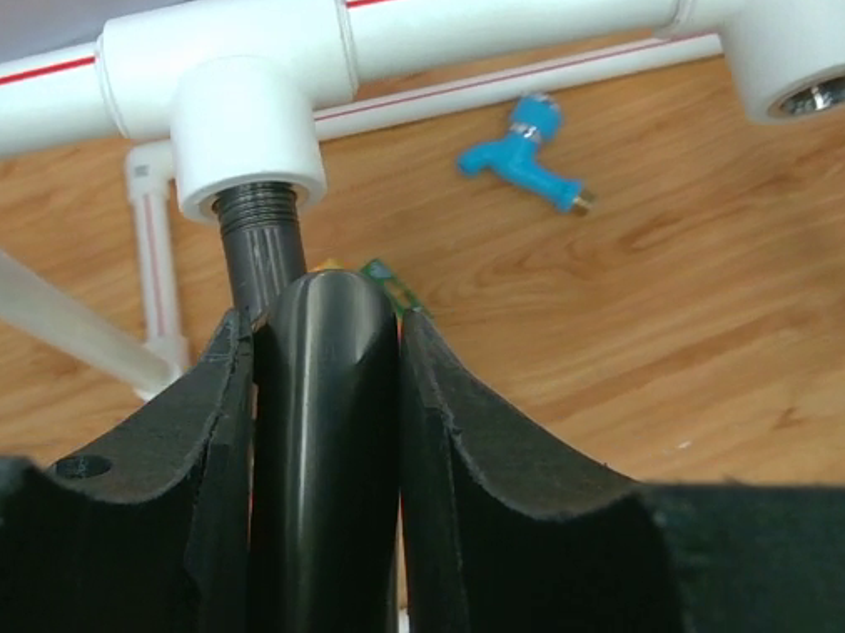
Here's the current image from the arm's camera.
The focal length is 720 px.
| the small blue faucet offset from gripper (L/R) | right by 0.127 meters |
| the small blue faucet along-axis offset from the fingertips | 0.329 meters |
